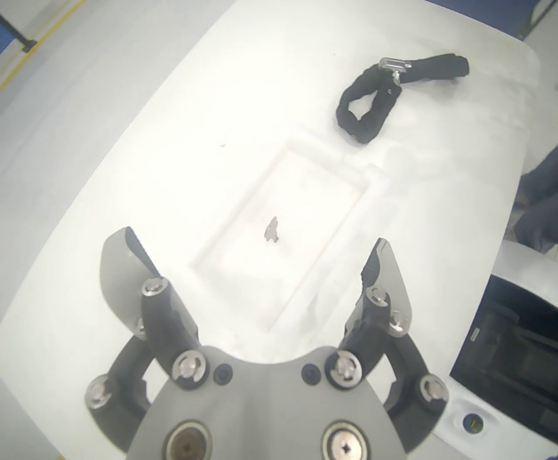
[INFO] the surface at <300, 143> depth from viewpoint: 32 centimetres
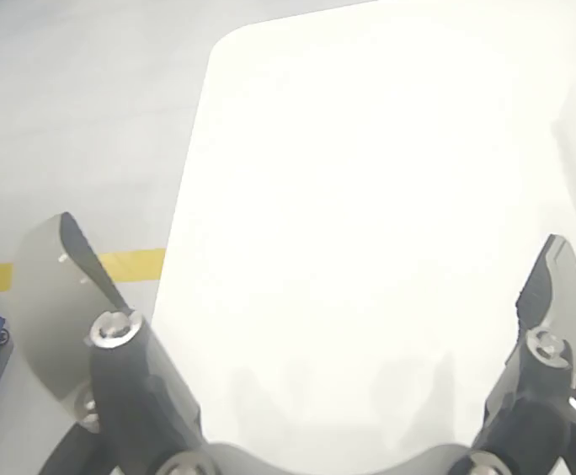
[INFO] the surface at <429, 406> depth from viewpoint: 24 centimetres
